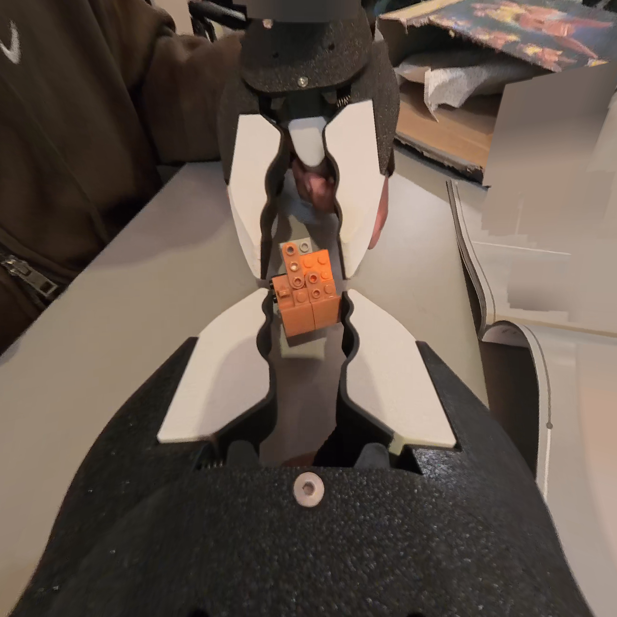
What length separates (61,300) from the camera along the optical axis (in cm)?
20.1

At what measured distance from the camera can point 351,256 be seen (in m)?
0.138

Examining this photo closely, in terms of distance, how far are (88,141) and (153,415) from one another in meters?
0.245

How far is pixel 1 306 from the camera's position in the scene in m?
0.168

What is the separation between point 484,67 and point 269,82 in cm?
33.7

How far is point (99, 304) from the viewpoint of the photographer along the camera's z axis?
0.659ft

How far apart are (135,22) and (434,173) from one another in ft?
1.065

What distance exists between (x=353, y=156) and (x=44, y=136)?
0.192m

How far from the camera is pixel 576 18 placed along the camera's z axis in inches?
13.28

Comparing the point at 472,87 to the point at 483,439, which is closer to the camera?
the point at 483,439

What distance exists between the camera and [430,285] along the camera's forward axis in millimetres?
220

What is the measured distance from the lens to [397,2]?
132.5 centimetres

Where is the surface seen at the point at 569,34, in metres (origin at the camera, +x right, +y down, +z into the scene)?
(0.310, -0.325, 0.307)

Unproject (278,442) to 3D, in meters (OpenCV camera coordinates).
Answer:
(-0.019, 0.083, 0.159)

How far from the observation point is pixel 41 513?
139mm

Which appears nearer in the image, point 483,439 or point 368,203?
point 483,439

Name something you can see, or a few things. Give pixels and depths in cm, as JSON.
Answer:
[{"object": "cardboard box", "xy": [451, 133], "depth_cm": 33.0}]
